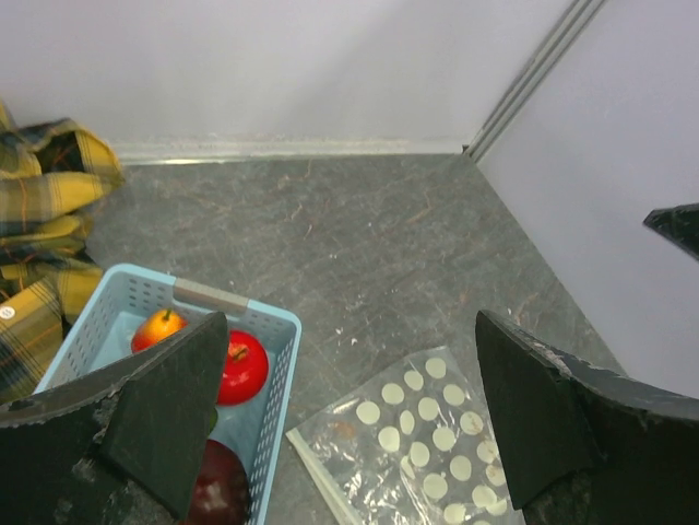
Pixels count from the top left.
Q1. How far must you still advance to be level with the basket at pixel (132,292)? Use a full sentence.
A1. The forward offset of the basket at pixel (132,292) from the gripper's fingertips along the approach axis is 7.5 in.

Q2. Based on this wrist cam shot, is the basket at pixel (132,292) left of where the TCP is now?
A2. yes

